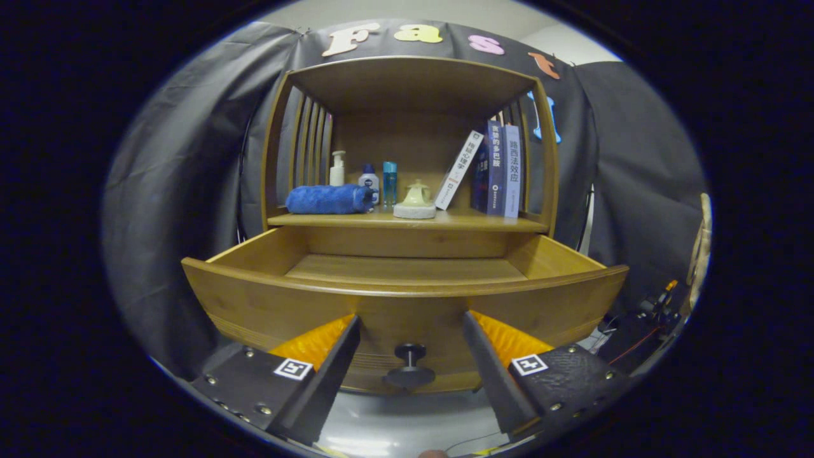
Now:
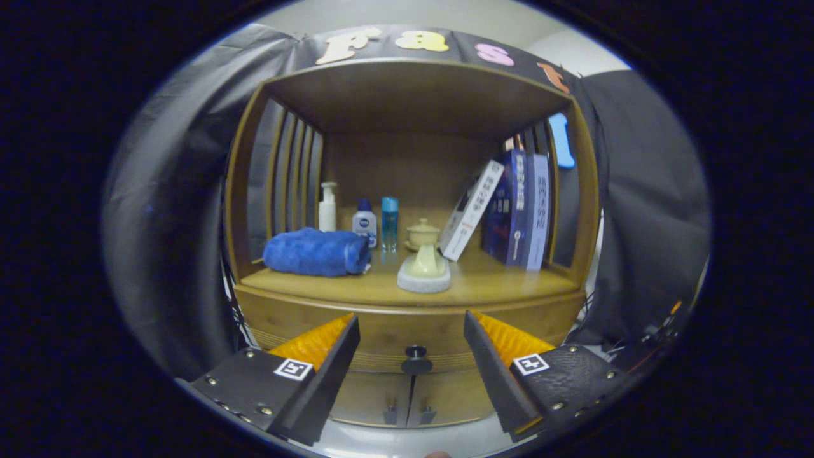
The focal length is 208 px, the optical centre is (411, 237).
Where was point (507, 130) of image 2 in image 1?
[490, 108]
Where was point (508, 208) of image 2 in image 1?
[487, 167]
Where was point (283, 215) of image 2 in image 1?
[302, 177]
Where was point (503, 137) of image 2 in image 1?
[488, 115]
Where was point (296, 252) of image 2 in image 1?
[315, 195]
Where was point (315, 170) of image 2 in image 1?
[327, 143]
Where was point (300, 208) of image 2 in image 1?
[314, 173]
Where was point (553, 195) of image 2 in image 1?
[524, 157]
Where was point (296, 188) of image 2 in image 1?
[312, 155]
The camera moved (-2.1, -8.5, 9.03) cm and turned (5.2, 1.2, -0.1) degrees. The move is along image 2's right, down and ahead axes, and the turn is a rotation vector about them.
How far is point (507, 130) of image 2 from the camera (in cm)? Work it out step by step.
Same point in image 1: (490, 108)
Lens distortion: too large to triangulate
Estimated depth ≈ 43.0 cm
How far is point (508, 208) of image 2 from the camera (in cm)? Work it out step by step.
Same point in image 1: (487, 167)
Lens distortion: too large to triangulate
Estimated depth ≈ 38.2 cm
